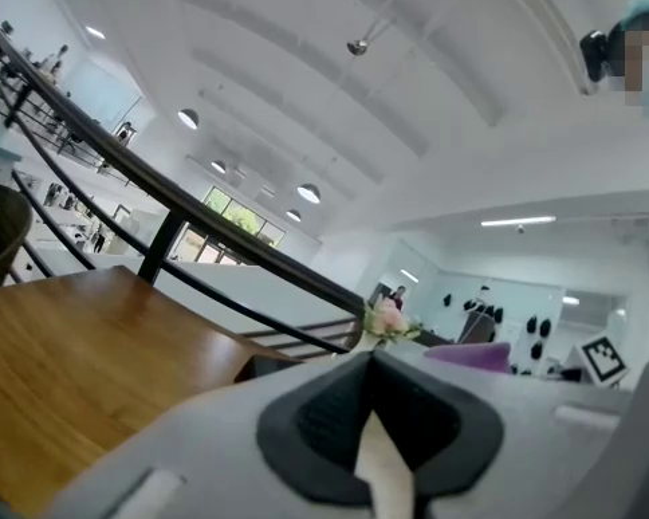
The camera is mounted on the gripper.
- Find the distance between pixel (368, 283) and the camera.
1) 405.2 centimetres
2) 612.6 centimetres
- 1) 405.2 centimetres
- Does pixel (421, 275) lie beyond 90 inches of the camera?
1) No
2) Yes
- 2) Yes
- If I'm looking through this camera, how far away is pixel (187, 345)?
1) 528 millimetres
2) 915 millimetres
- 1) 528 millimetres
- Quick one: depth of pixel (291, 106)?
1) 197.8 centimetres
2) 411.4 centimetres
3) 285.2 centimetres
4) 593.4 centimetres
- 2) 411.4 centimetres
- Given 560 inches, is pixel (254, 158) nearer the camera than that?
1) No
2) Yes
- 2) Yes
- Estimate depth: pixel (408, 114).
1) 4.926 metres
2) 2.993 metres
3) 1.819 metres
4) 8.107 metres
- 2) 2.993 metres
